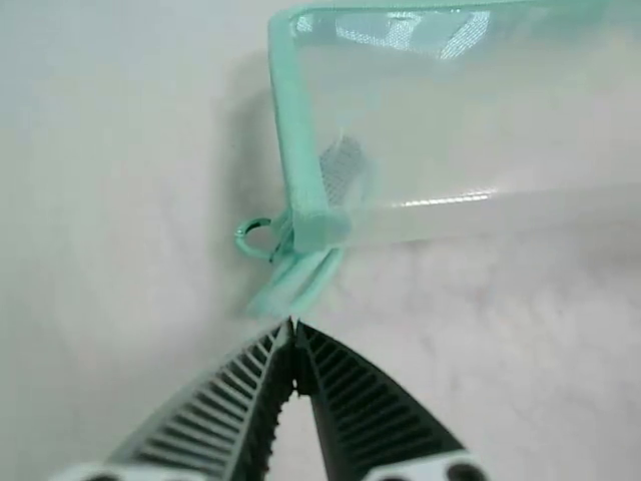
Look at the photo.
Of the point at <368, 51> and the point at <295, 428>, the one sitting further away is the point at <368, 51>.
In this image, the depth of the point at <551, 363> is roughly 177mm.
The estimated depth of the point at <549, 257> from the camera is 194mm.
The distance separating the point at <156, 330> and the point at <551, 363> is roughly 161mm.
